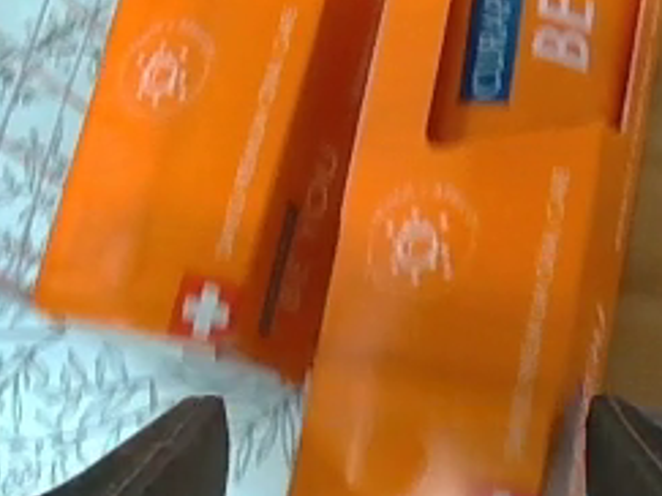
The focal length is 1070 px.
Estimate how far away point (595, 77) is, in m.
0.16
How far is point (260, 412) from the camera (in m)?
0.20
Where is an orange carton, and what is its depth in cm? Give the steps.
Location: (505, 113)
Endpoints: (377, 56), (646, 101)
Size in the image = √((646 − 377)² + (101 − 56)²) = 273 px
Actual size ≈ 4.1 cm
Distance = focal length × actual size / size in the image = 1070 × 4.1 / 273 = 16.1 cm
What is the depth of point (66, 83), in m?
0.23
